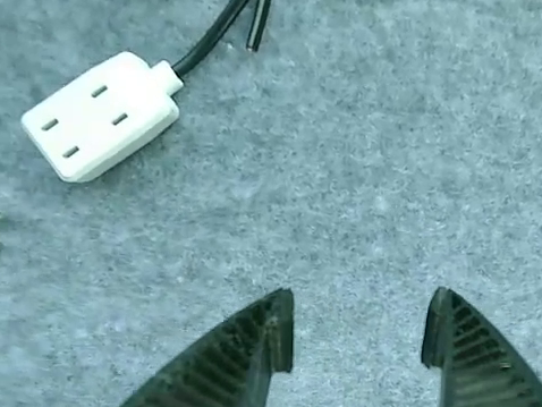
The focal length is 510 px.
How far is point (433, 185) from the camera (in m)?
0.222
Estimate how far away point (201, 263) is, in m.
0.221
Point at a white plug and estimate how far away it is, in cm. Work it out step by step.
Location: (118, 106)
Edges: (45, 155), (172, 70)
Apparent span = √((172 − 45)² + (155 − 70)²) = 153 px
Actual span ≈ 5.6 cm
Depth = focal length × actual span ÷ apparent span = 510 × 5.6 ÷ 153 = 18.7 cm
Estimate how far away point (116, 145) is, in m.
0.191
